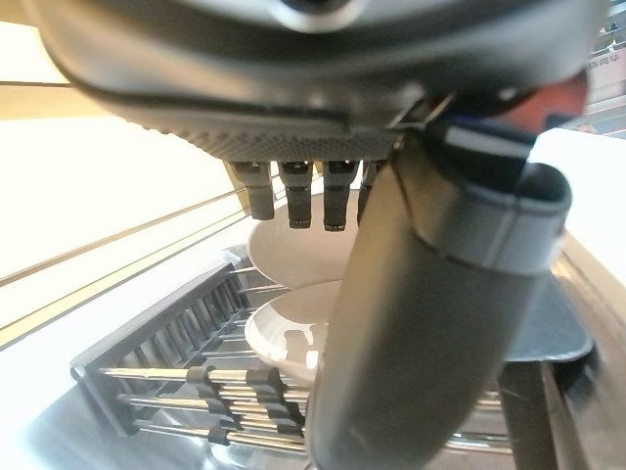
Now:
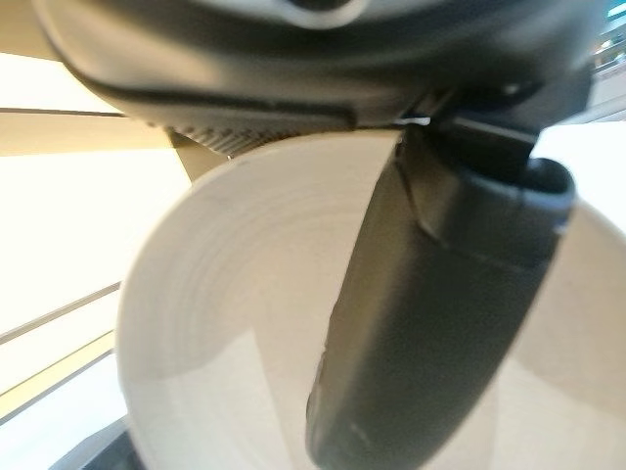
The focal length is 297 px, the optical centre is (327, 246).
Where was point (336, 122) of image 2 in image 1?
on the gripper
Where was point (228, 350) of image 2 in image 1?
hidden
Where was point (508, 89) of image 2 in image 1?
on the gripper
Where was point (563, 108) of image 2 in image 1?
on the gripper
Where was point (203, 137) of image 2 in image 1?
on the gripper
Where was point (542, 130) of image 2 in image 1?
on the gripper
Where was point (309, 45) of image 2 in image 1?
on the gripper
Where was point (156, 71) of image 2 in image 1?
on the gripper
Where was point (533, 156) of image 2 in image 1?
on the gripper
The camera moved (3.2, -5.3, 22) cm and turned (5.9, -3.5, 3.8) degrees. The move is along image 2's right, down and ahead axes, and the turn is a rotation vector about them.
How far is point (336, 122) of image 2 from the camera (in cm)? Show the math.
Match in image 1: it moves with the camera, so can't triangulate
Depth by eye ≈ 5.9 cm
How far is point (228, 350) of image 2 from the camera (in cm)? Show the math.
Match in image 1: hidden, so can't triangulate
Depth by eye ≈ 15.3 cm
